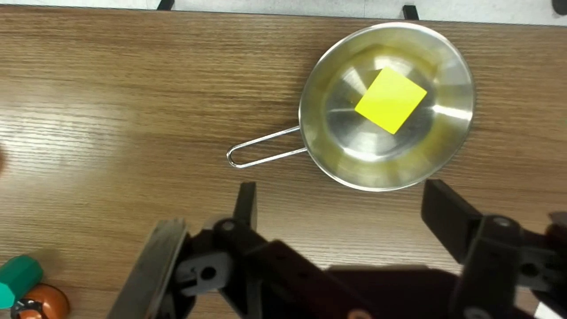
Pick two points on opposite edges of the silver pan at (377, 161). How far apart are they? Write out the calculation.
Actual size ≈ 13.4 cm
Edges: (310, 73), (419, 181)
Size in pixels = sqrt((419 - 310)^2 + (181 - 73)^2) = 153 px
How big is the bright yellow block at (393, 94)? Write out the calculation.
Actual size ≈ 4.1 cm
Edges: (374, 122), (406, 78)
Size in pixels = sqrt((406 - 374)^2 + (122 - 78)^2) = 54 px
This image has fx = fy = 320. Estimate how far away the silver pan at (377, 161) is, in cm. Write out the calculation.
Distance from the camera = focal length * actual size / size in pixels = 320 * 13.4 / 153 = 28.0 cm
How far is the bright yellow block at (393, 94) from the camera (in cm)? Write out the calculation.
Distance from the camera = focal length * actual size / size in pixels = 320 * 4.1 / 54 = 24.3 cm
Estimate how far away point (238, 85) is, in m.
0.284
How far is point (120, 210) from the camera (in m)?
0.335
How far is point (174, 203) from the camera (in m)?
0.329
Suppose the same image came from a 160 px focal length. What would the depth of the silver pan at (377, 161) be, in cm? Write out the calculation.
Distance from the camera = focal length * actual size / size in pixels = 160 * 13.4 / 153 = 14.0 cm
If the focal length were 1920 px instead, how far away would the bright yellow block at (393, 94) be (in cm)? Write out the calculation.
Distance from the camera = focal length * actual size / size in pixels = 1920 * 4.1 / 54 = 145.8 cm
